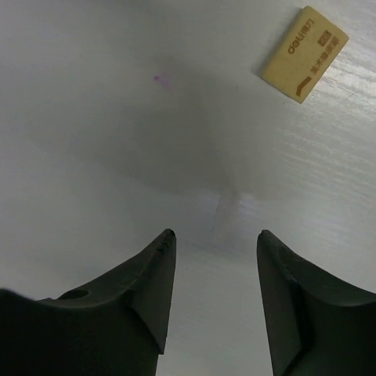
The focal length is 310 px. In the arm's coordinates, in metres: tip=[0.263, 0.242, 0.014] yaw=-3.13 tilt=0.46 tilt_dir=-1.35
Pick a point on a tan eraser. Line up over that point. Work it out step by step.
Tan eraser: pixel (304, 54)
Spot straight below the gripper: (221, 212)
Error right in the picture ~ 0.037 m
Error up in the picture ~ 0.082 m
Picture right, in the arm's axes = (cos(yaw), sin(yaw)) = (cos(-3.13), sin(-3.13)) = (-1.000, -0.012)
Picture up, in the arm's axes = (-sin(yaw), cos(yaw)) = (0.012, -1.000)
Move = error right * picture right + error up * picture up = 0.037 * (-1.000, -0.012) + 0.082 * (0.012, -1.000) = (-0.036, -0.082) m
New position = tip + move = (0.263, 0.242) + (-0.036, -0.082) = (0.227, 0.160) m
Distance to move = sqrt((-0.036)**2 + (-0.082)**2) = 0.090 m
Lined up before the move (within 0.02 m)? 0.090 >= 0.02, so no
